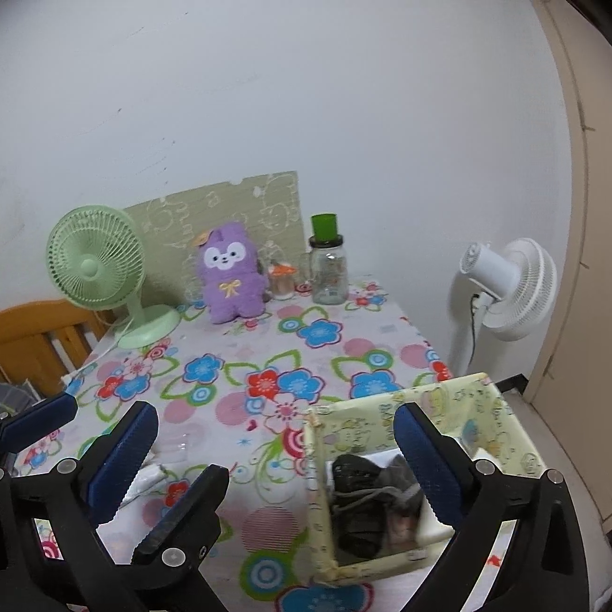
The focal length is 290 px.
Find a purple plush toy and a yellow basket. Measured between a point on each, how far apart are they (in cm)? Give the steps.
Purple plush toy: pixel (234, 285), depth ≈ 58.8 cm
Yellow basket: pixel (466, 408), depth ≈ 25.3 cm
Difference across the image ≈ 33.5 cm
Depth difference = 58.8 − 25.3 = 33.5 cm
Distance = √(difference across the image² + depth difference²) = √(33.5² + 33.5²) = 47.4 cm
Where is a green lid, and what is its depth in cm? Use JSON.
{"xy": [323, 224], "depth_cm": 53.3}
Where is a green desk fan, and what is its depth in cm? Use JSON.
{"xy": [95, 249], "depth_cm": 43.4}
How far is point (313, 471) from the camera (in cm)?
19.4
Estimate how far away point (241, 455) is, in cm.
32.4
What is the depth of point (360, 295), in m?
0.623
